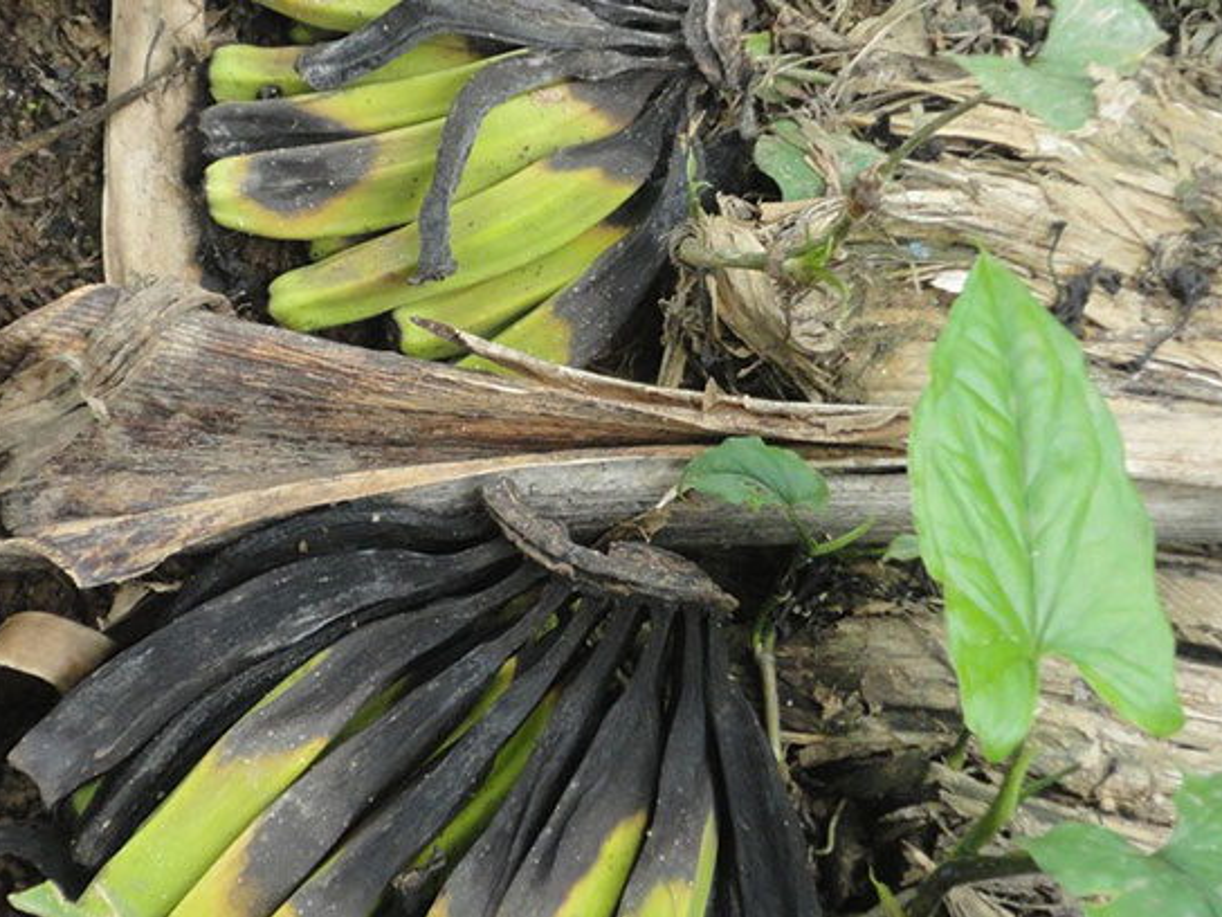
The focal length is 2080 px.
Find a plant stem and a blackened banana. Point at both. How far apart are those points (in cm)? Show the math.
Plant stem: pixel (931, 895), depth ≈ 61.7 cm
Blackened banana: pixel (225, 650), depth ≈ 64.0 cm
Offset across the image ≈ 22.4 cm
Depth offset = 64.0 - 61.7 = 2.3 cm
Total distance = √(offset across the image² + depth offset²) = √(22.4² + 2.3²) = 22.5 cm
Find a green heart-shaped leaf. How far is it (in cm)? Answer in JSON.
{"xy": [1032, 520], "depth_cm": 51.9}
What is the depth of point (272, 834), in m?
0.62
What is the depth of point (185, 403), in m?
0.65
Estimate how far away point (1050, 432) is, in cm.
51.5
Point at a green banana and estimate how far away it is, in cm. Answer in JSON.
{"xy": [279, 751], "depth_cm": 62.9}
